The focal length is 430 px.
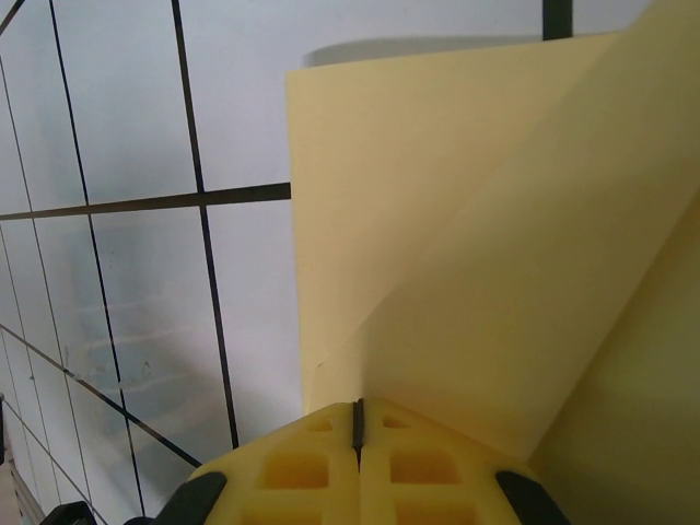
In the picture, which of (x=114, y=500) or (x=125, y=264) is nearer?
(x=125, y=264)

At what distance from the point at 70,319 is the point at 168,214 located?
0.15 metres

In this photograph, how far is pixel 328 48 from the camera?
8.6cm

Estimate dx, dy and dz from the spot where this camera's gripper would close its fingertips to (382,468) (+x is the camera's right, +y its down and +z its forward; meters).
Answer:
(0.003, -0.004, -0.029)

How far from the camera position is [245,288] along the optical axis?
0.12 m

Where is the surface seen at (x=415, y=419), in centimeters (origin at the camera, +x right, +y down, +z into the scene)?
(1.2, 2.8, 8.0)

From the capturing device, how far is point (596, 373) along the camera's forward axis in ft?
0.21

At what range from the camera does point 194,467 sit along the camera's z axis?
0.17 m

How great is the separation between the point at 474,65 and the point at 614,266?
3.7 cm

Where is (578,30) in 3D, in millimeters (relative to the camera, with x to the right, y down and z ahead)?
(31, -32, 58)

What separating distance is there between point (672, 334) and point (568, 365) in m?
0.01

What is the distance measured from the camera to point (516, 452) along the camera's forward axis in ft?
0.24

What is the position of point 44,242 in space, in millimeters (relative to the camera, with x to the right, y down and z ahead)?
(-182, -15, 255)

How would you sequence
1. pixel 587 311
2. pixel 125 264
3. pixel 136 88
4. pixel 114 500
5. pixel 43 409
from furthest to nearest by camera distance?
pixel 43 409
pixel 114 500
pixel 125 264
pixel 136 88
pixel 587 311

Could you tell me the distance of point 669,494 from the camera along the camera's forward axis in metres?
0.06

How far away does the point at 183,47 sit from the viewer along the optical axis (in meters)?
0.12

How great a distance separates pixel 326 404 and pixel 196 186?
0.243ft

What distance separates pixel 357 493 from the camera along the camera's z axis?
0.06 metres

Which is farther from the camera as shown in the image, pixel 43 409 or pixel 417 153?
pixel 43 409

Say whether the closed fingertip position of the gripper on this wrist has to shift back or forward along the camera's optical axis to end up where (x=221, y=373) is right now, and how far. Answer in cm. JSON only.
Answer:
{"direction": "forward", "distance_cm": 4.7}

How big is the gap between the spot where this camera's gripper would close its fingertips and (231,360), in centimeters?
5.7

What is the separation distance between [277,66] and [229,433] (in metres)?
0.11

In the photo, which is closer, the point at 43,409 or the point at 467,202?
the point at 467,202

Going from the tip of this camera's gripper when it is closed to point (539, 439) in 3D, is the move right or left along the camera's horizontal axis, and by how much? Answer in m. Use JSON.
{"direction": "right", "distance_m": 0.030}

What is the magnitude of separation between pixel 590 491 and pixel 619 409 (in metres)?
0.02

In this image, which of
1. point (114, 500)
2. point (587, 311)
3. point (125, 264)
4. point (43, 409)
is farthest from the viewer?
point (43, 409)

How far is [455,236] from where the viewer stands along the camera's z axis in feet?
0.24
